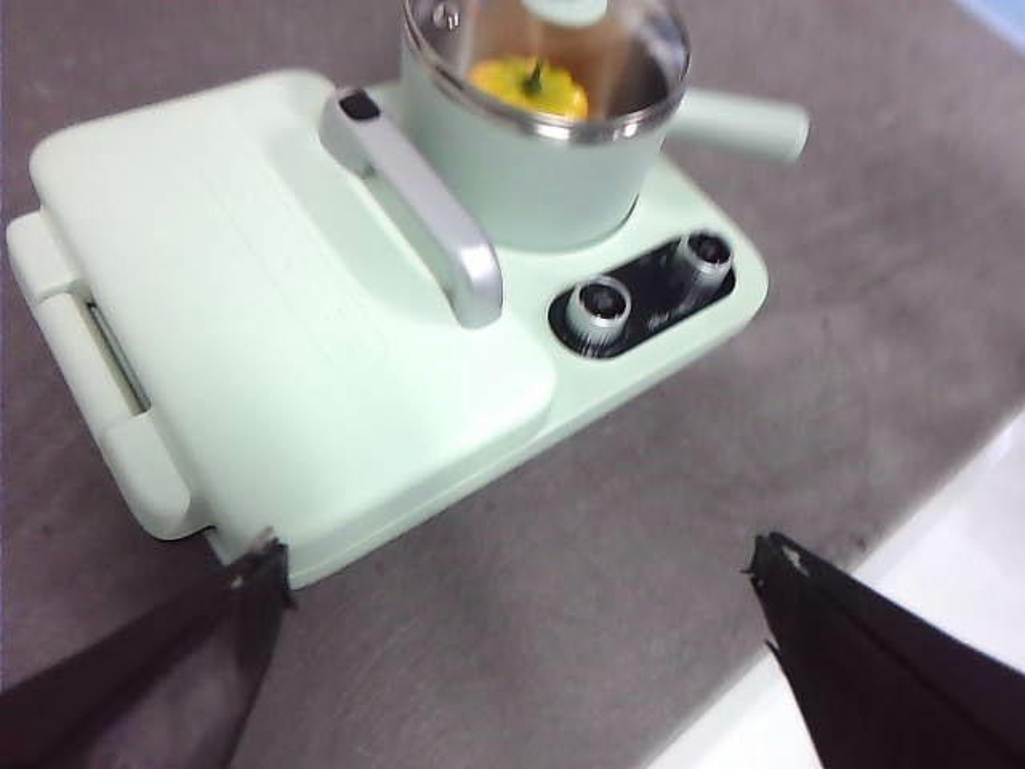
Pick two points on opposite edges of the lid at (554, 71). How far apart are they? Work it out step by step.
True size ≈ 13.3 cm
Edge pixels: (430, 71), (686, 71)
Size in pixels = 686 - 430 = 256 px
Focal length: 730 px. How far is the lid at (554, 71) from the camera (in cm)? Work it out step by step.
Depth = focal length * true size / size in pixels = 730 * 13.3 / 256 = 37.9 cm
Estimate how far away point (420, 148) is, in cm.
39.9
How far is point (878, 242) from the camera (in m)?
0.575
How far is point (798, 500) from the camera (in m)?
0.438
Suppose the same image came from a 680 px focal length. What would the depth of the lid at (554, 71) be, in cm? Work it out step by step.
Depth = focal length * true size / size in pixels = 680 * 13.3 / 256 = 35.3 cm
